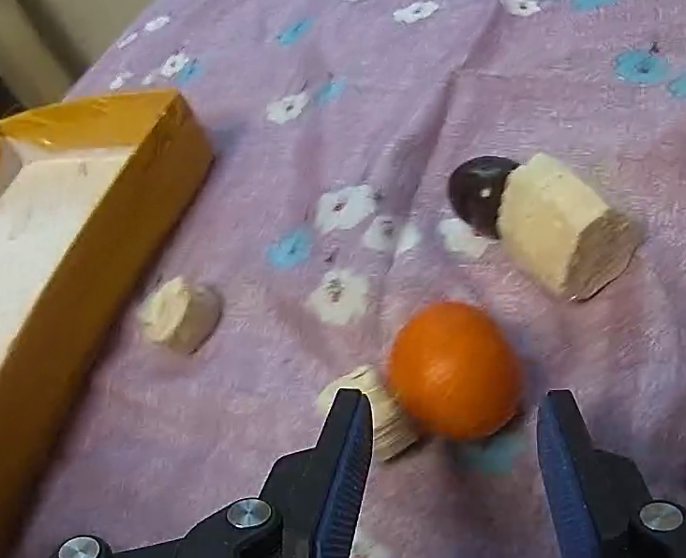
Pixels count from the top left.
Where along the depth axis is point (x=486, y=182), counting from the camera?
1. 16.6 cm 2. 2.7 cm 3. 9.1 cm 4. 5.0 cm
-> 1. 16.6 cm
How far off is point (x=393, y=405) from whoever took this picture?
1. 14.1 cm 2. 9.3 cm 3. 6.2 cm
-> 1. 14.1 cm
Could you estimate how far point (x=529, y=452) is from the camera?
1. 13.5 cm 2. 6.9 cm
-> 1. 13.5 cm
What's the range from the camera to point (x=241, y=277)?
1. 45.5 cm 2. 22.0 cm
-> 2. 22.0 cm
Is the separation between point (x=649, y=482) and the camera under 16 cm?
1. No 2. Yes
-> 2. Yes
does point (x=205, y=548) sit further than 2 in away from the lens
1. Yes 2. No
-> 1. Yes
